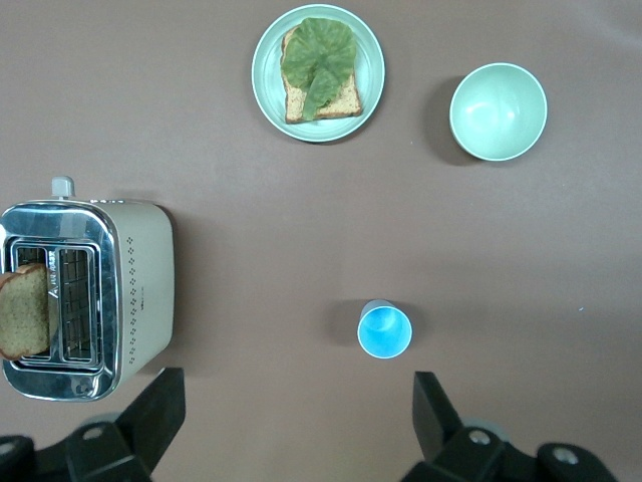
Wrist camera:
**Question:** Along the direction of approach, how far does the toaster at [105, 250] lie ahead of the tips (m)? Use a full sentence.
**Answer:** The forward offset of the toaster from the gripper's fingertips along the gripper's axis is 0.297 meters.

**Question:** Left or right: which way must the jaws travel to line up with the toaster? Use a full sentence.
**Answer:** From the hand's current position, the toaster is to the left.

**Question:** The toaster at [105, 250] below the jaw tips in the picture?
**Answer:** No.

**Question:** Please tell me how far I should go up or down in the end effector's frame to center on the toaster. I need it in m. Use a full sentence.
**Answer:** Aligning the fingers with the toaster, as seen in the wrist camera, takes a vertical move of 0.030 meters up.

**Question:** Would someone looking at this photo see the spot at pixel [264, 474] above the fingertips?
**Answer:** No.

